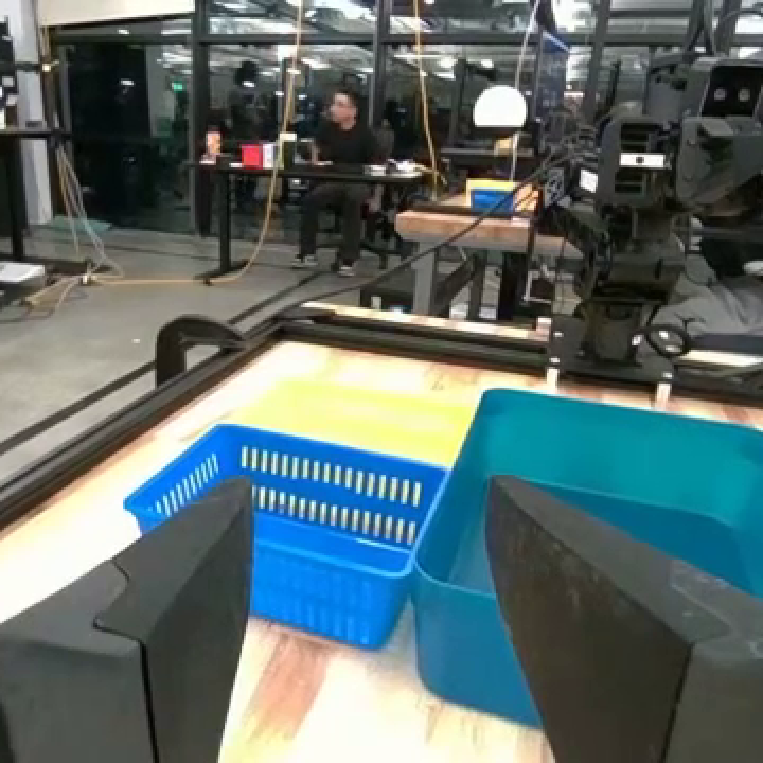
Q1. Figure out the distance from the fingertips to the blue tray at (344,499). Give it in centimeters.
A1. 32.7 centimeters

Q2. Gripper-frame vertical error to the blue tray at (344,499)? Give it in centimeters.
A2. 15.8 centimeters down

